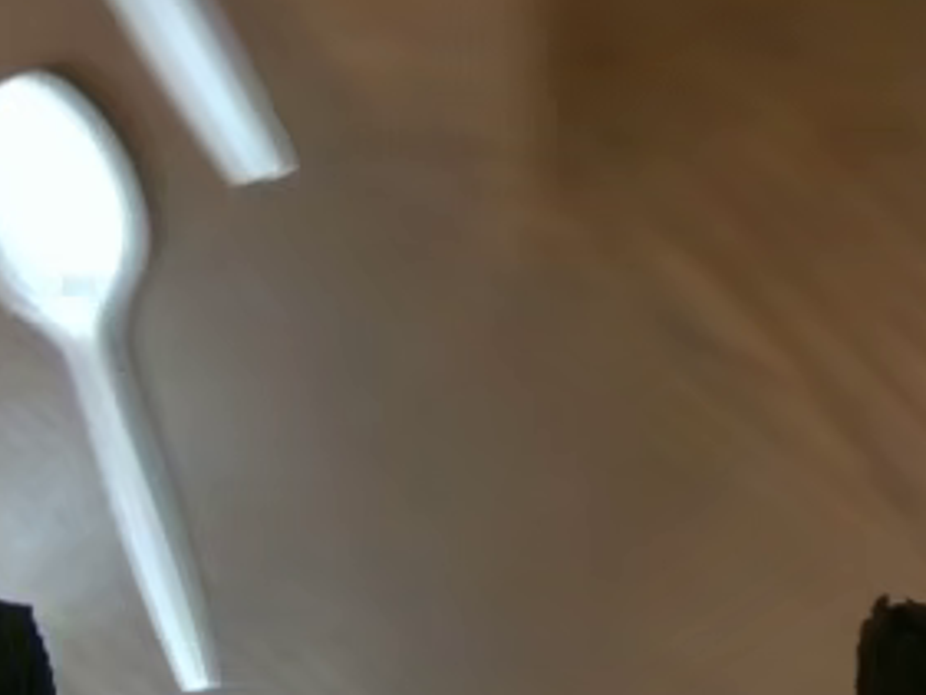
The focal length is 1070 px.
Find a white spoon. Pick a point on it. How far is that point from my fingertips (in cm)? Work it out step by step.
Where the fingertips would meet: at (430, 664), depth ≈ 9.5 cm
White spoon: at (41, 169), depth ≈ 27.8 cm
Forward = object depth − fingertip depth = 27.8 − 9.5 = 18.3 cm
Right of the fingertips ≈ -10.3 cm
Down from the fingertips ≈ -6.4 cm
Total distance = √(forward² + right² + down²) = √(18.3² + (-10.3)² + (-6.4)²) = 22.0 cm
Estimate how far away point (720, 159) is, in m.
0.29
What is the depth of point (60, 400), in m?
0.29
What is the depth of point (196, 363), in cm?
28.9
